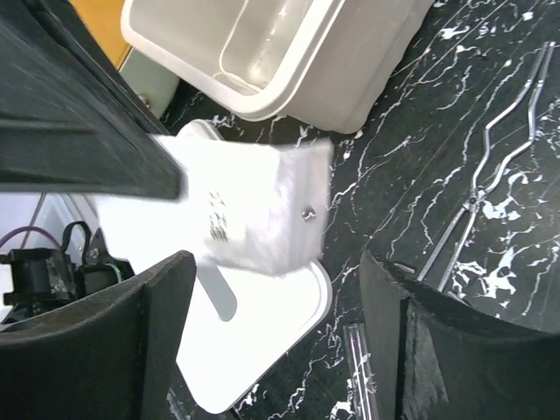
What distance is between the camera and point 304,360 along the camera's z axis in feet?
1.171

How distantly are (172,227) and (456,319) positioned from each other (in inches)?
4.30

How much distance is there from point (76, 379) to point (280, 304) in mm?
309

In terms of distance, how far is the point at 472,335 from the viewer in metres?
0.060

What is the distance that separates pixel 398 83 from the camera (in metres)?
0.331

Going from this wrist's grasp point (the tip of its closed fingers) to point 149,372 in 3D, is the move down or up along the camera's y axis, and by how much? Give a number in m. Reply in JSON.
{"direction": "down", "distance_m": 0.025}

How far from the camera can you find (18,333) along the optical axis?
0.224 ft

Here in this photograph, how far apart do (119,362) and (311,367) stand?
0.969ft

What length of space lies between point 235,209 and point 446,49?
26.3cm

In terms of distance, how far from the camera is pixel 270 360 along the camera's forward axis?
0.369 m

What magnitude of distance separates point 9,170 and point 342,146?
27.3 centimetres

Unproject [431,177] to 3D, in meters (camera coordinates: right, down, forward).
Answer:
(0.124, -0.027, 0.304)

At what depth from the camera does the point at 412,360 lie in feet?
0.277

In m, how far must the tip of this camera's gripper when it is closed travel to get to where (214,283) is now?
0.285

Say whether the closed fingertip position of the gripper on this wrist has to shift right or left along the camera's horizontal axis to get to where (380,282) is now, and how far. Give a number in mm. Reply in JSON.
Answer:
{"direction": "right", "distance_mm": 33}

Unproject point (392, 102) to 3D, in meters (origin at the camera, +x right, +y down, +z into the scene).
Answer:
(0.099, -0.095, 0.332)

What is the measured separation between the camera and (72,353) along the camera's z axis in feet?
0.225

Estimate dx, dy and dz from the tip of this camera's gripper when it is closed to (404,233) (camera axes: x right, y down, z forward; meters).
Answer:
(0.106, 0.000, 0.163)

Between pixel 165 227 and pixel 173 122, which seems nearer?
pixel 165 227

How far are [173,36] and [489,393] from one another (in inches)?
15.23

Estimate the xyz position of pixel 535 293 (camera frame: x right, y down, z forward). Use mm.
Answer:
(177, 58, 253)

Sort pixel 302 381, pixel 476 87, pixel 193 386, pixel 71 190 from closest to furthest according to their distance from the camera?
pixel 71 190
pixel 476 87
pixel 302 381
pixel 193 386

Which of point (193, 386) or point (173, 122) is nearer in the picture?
point (193, 386)

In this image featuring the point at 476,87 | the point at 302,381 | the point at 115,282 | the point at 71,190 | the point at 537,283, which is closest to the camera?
the point at 71,190

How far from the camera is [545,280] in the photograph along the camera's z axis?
250mm

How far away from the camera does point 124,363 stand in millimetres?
90

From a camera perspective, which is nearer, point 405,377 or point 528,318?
point 405,377
